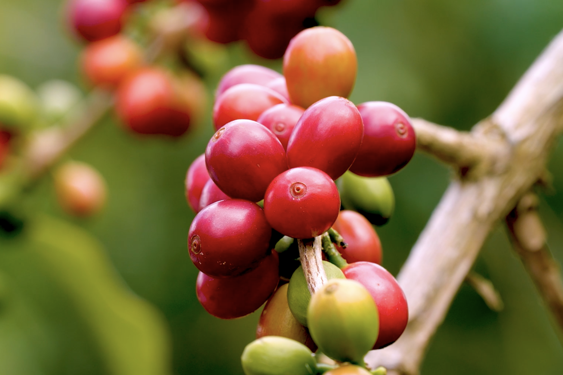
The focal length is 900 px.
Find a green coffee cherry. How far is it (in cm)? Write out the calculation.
Position in the image: (343, 320)
Edge pixels: (333, 279), (353, 362)
Apparent span = sqrt((353 - 333)^2 + (362 - 279)^2) = 85 px
Real span ≈ 1.4 cm
Depth = focal length * real span / apparent span = 900 * 1.4 / 85 = 14.8 cm
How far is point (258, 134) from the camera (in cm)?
17.2
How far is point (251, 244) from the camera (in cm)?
16.9
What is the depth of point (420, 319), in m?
0.22
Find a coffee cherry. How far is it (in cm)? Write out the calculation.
Position in the image: (382, 299)
Edge pixels: (365, 262), (398, 337)
Apparent span = sqrt((398 - 365)^2 + (337 - 262)^2) = 82 px
Real span ≈ 1.5 cm
Depth = focal length * real span / apparent span = 900 * 1.5 / 82 = 16.5 cm
